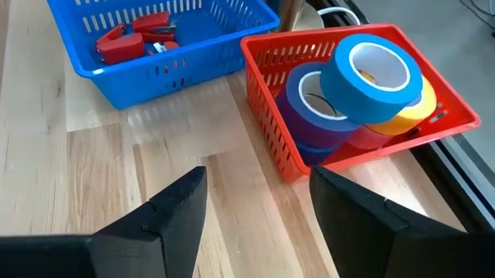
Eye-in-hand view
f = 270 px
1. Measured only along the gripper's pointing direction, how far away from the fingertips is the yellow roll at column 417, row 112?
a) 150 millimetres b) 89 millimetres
b
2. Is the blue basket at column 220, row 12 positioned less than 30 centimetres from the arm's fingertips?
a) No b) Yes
b
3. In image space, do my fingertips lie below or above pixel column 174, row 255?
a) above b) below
a
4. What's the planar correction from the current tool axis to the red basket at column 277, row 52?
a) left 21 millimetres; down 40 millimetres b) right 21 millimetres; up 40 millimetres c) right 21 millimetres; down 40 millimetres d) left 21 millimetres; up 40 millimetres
b
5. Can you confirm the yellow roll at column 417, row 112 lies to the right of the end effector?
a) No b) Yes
b
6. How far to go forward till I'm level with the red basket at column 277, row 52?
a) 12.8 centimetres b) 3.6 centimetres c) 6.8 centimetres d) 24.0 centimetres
a
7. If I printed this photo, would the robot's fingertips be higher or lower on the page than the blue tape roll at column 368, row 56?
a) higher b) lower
b
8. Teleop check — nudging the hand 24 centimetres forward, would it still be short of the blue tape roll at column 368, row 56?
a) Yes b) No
b
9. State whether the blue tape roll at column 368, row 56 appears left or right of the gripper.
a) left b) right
b
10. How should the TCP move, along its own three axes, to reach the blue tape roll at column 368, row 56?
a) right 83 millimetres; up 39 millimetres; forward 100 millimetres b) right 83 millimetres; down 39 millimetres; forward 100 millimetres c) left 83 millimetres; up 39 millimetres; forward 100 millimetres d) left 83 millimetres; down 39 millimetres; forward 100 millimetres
a
